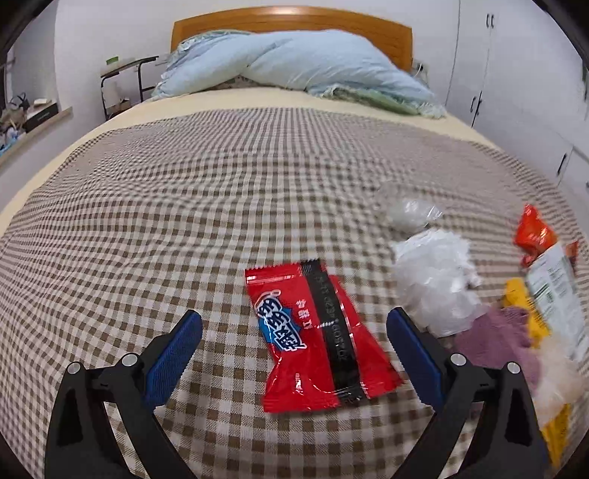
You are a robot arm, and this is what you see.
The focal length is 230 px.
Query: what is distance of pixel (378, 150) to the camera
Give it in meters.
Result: Approx. 0.347 m.
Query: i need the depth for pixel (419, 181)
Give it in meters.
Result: Approx. 0.279 m.
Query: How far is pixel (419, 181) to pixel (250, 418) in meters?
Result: Approx. 0.320 m.
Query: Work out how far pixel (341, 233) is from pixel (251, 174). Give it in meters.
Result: Approx. 0.130 m.
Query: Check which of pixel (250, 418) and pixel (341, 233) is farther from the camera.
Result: Pixel (341, 233).
